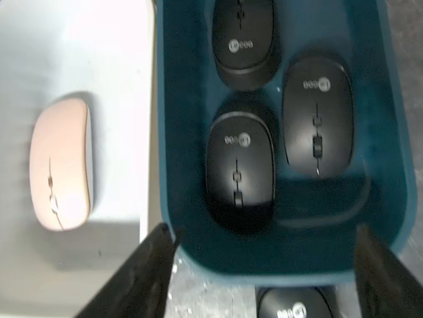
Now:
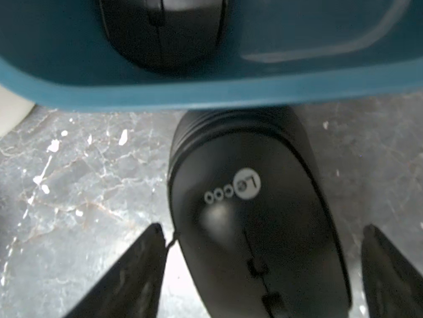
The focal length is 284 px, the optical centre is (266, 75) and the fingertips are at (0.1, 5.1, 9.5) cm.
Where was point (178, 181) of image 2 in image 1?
[264, 304]
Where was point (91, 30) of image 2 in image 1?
[206, 216]
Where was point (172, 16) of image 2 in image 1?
[247, 209]
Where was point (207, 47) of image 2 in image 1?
[265, 222]
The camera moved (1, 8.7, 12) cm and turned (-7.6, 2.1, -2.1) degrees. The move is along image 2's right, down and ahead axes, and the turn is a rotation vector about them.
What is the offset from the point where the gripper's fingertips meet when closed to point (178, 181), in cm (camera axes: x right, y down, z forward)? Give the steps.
In image 1: (264, 304)
Lens distortion: small, but non-square pixels can throw off triangulation
Estimated depth ≈ 9.5 cm
Right of the camera ≈ -3.0 cm
Down from the camera ≈ 3.3 cm
Offset = (right, down, depth) - fingertips = (-3.0, 3.3, 9.5) - (0.1, 5.1, 9.5) = (-3.1, -1.8, 0.0) cm
Would the fingertips close on that exact spot? maybe
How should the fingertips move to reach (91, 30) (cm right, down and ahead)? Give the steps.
In image 1: (206, 216)
Lens distortion: small, but non-square pixels can throw off triangulation
Estimated depth ≈ 11.3 cm
Right of the camera = (x - centre x) · depth / focal length = (91 - 266) · 11.3 / 284 = -7.0 cm
Down from the camera = (y - centre y) · depth / focal length = (30 - 75) · 11.3 / 284 = -1.8 cm
Offset = (right, down, depth) - fingertips = (-7.0, -1.8, 11.3) - (0.1, 5.1, 9.5) = (-7.1, -6.9, 1.8) cm
Would the fingertips close on that exact spot? no
